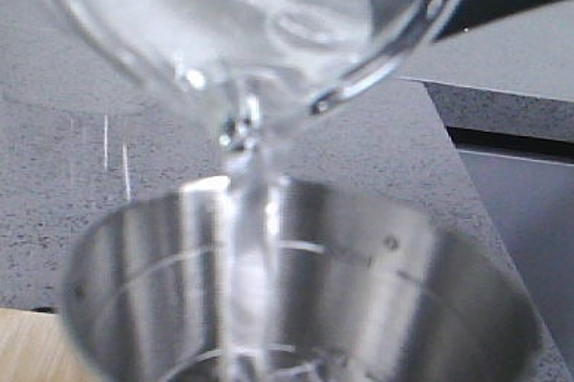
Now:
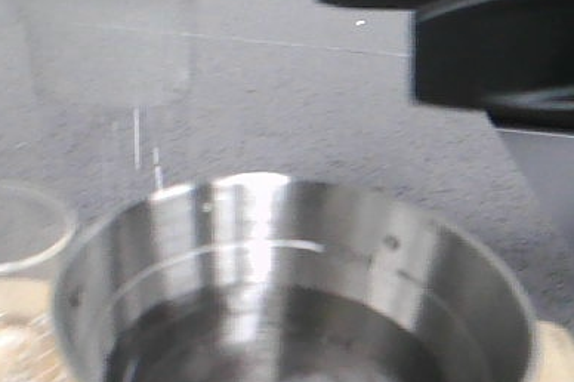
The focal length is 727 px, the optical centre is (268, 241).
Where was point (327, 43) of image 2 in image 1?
hidden
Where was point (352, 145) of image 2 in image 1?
[317, 166]
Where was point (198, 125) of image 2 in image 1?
[162, 140]
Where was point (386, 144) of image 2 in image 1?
[351, 166]
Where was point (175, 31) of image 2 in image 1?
hidden
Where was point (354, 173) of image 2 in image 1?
hidden
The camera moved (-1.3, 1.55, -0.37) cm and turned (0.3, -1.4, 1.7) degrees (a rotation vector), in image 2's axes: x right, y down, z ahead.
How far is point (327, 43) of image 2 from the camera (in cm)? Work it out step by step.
Same point in image 1: hidden, so can't triangulate
Estimated depth: about 66.6 cm
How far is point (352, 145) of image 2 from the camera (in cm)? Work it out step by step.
Same point in image 1: (317, 166)
Lens distortion: small
With the camera's turn undone = (317, 166) rotated by (-0.3, 1.4, -1.7) degrees = (333, 168)
Disparity in y = 168 - 145 = 23 px
Pixels from centre = 168 - 241 = -73 px
Depth = (focal length * move down - pixels from centre * move ahead) / disparity = (727 * 1.55 - (-73) * (-0.37)) / 23 = (1126.85 - 27.01) / 23 = 1099.84 / 23 = 47.8 cm
